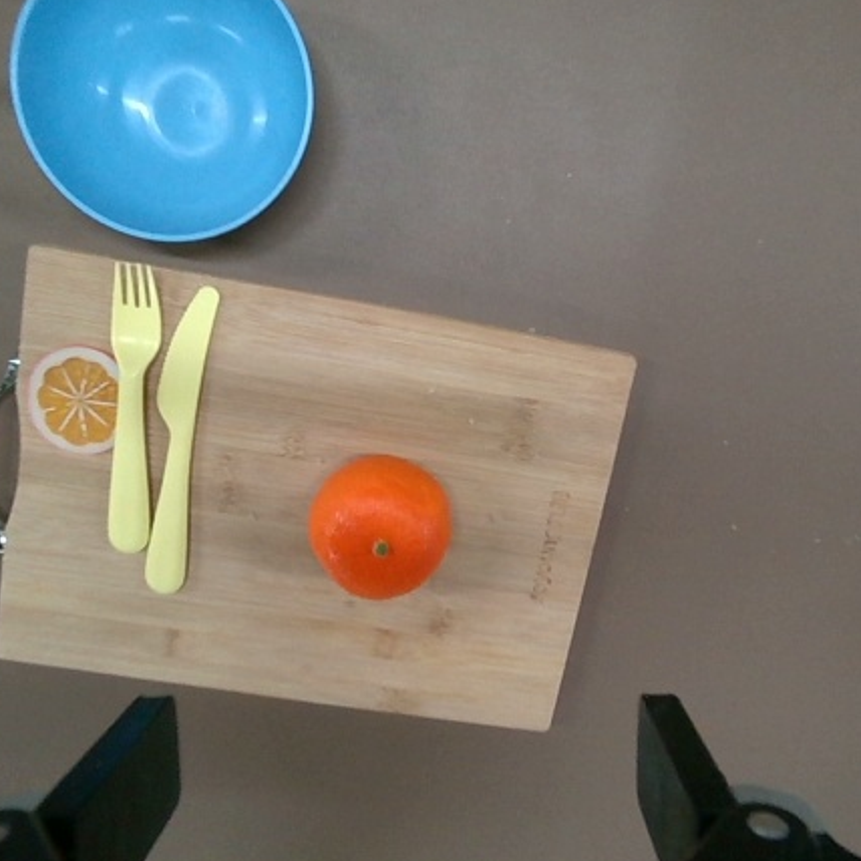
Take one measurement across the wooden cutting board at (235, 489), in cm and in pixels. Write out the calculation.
Physical span ≈ 32.3 cm
Edge pixels: (20, 451), (590, 554)
Span in the image = sqrt((590 - 20)^2 + (554 - 451)^2) = 579 px
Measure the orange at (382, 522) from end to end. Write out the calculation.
Physical span ≈ 7.3 cm
Edge pixels: (330, 575), (431, 474)
Span in the image = sqrt((431 - 330)^2 + (575 - 474)^2) = 143 px
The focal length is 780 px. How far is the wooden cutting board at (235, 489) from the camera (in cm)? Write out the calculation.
Distance = focal length * physical span / span in the image = 780 * 32.3 / 579 = 43.5 cm
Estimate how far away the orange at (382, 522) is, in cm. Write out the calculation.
Distance = focal length * physical span / span in the image = 780 * 7.3 / 143 = 39.8 cm
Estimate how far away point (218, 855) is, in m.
0.492
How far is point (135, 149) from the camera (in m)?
0.389
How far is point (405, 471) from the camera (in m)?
0.407
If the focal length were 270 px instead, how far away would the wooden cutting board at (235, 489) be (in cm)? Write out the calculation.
Distance = focal length * physical span / span in the image = 270 * 32.3 / 579 = 15.1 cm
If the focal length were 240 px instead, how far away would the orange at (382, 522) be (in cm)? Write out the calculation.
Distance = focal length * physical span / span in the image = 240 * 7.3 / 143 = 12.3 cm
